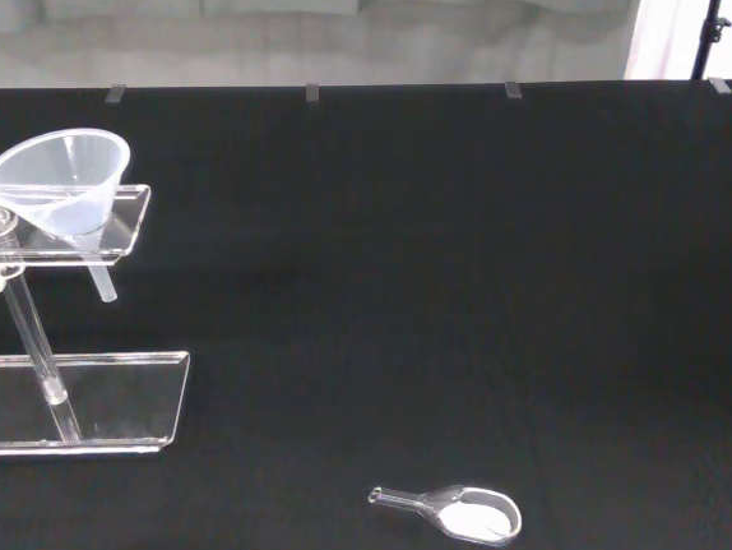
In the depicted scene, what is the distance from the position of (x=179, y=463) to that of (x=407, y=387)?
0.626ft

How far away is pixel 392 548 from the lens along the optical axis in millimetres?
541

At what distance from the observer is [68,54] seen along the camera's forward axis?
126.7 cm

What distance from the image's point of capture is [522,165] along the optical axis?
2.979 feet

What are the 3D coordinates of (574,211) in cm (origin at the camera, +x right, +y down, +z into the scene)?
(22.4, -6.9, 84.0)

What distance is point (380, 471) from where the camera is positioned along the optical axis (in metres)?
0.588

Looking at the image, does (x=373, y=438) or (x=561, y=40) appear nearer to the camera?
(x=373, y=438)

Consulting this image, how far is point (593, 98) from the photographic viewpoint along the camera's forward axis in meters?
1.029

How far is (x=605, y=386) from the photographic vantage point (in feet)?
2.145

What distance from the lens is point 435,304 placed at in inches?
28.63

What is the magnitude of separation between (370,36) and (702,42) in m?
0.536

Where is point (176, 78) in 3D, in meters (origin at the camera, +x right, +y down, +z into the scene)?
(-0.318, -0.330, 1.309)

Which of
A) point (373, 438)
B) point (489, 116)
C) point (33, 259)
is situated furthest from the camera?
point (489, 116)

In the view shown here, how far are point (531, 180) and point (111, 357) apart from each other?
49.1cm

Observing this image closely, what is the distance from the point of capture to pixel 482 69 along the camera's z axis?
1340mm

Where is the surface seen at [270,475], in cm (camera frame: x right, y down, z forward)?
(-7.1, 14.9, 58.4)

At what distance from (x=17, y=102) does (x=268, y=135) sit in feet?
1.103

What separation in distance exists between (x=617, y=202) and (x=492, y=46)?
55.7 cm

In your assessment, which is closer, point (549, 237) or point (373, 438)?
point (373, 438)

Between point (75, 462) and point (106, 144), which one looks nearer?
point (106, 144)

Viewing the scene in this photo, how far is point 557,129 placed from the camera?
0.969 meters

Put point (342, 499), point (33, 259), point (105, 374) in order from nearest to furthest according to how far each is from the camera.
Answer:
1. point (33, 259)
2. point (342, 499)
3. point (105, 374)

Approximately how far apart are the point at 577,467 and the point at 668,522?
7.1 centimetres
